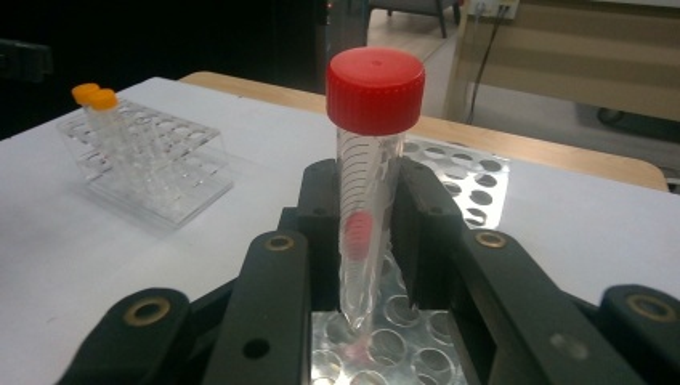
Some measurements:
<question>With the camera turning leftward, would whatever is at the centre of the current view leave the shot earlier or later than the orange cap at pixel x=85, y=89?</question>
<answer>Earlier</answer>
<question>Does hugging the left side of the frame give less or more clearance from the orange cap at pixel x=85, y=89 than hugging the right side?</question>
<answer>Less</answer>
